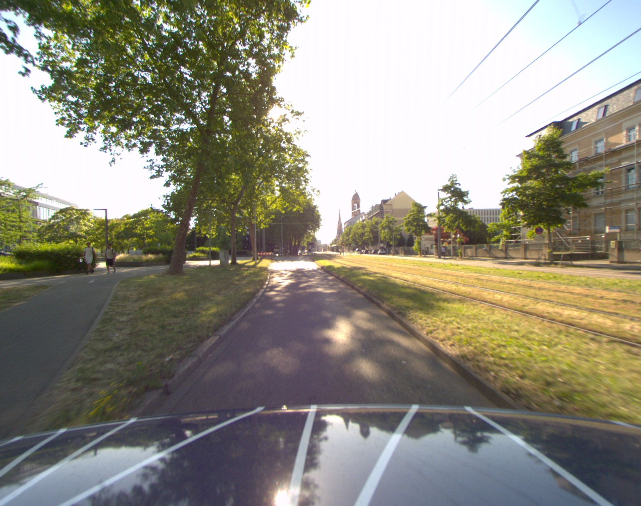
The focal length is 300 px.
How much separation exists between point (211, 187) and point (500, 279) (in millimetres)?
13892

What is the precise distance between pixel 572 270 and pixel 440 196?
28.3 m

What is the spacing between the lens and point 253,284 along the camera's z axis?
13.8m

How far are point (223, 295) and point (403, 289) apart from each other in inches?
247

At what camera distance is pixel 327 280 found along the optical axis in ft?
51.0

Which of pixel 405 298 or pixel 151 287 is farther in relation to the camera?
pixel 151 287

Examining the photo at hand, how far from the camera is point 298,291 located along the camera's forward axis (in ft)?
41.1

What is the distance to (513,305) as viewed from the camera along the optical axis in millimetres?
7476

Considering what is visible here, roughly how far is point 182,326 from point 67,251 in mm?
15834

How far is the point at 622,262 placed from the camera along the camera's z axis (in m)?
23.4

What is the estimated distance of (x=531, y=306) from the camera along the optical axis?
7.30 m

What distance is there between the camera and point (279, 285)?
1447cm

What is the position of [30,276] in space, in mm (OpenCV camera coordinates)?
(-14212, 1128, 14362)

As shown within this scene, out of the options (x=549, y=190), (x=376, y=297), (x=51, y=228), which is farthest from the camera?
(x=51, y=228)

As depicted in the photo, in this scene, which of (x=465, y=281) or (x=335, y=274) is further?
(x=335, y=274)

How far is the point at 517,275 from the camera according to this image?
49.0ft

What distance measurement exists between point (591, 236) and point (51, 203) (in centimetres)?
10269

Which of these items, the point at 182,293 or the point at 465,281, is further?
the point at 465,281

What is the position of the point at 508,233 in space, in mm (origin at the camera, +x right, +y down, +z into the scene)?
(26787, -2721, 43469)

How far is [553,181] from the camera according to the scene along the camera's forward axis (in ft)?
78.5

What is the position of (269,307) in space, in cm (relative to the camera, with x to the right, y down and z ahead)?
(-153, 166, 902)

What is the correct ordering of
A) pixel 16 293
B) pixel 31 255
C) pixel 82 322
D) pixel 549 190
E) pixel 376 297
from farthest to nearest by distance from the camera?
1. pixel 549 190
2. pixel 31 255
3. pixel 16 293
4. pixel 376 297
5. pixel 82 322

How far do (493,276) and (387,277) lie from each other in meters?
5.16
